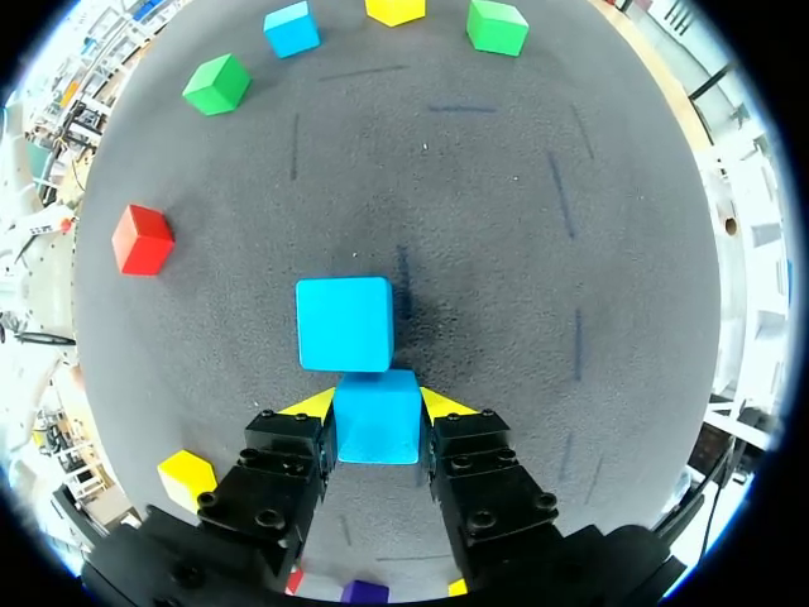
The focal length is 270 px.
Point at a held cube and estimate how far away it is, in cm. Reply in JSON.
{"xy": [377, 417], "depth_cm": 8.4}
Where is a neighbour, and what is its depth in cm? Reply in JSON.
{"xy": [343, 324], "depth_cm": 8.3}
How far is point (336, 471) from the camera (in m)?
0.11
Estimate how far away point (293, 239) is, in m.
0.12
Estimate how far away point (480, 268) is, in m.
0.11
